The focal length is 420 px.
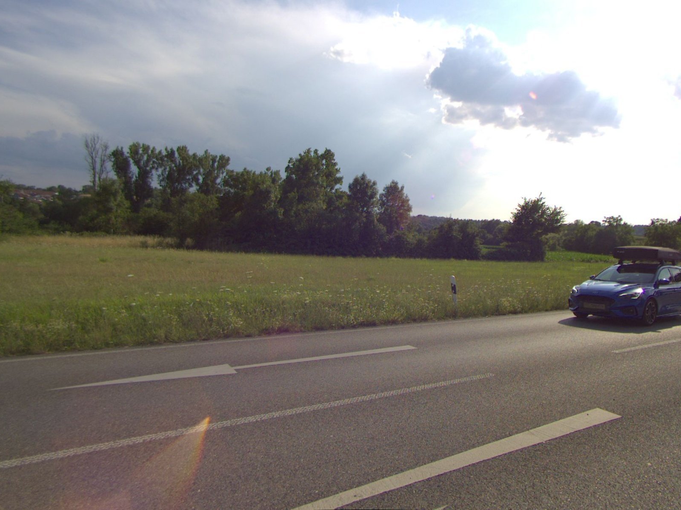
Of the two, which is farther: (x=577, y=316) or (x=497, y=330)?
(x=577, y=316)

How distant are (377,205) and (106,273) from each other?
151 ft

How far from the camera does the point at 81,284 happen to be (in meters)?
10.2

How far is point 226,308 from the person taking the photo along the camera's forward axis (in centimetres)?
875

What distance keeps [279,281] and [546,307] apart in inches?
307

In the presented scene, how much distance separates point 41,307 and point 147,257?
907 centimetres

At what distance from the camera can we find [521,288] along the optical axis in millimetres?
15134

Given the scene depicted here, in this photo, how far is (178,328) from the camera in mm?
7778

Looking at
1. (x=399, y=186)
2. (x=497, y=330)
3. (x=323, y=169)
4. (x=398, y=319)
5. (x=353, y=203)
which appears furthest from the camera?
(x=323, y=169)

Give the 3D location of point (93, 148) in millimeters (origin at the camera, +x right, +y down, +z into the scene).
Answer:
(-40917, -17125, 72734)

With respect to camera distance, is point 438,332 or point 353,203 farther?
point 353,203

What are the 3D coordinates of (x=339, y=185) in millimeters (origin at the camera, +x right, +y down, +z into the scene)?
(-89, -10695, 66711)

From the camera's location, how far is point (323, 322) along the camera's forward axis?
878cm

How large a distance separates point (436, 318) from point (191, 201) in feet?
123

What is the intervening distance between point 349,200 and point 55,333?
45.7 metres

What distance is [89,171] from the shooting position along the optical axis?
236ft

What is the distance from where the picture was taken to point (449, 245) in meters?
53.2

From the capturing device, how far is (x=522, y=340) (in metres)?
7.34

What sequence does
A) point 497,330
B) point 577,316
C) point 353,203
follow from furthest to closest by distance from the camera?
point 353,203, point 577,316, point 497,330

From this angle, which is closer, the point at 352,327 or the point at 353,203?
the point at 352,327

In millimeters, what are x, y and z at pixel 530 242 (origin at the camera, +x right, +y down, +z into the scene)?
(27189, -1704, 58128)

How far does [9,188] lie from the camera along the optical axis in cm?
3819

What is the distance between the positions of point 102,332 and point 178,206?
3686cm
